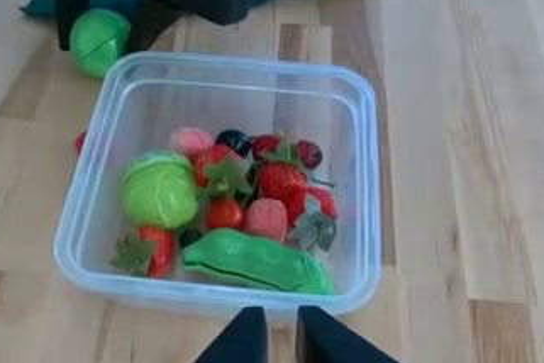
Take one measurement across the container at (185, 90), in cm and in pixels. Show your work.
Actual span: about 18.4 cm
Edges: (74, 177), (378, 195)
Span in pixels = sqrt((378 - 74)^2 + (195 - 177)^2) = 305 px
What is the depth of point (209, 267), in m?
0.328
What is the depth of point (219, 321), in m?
0.335
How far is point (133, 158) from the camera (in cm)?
35.4
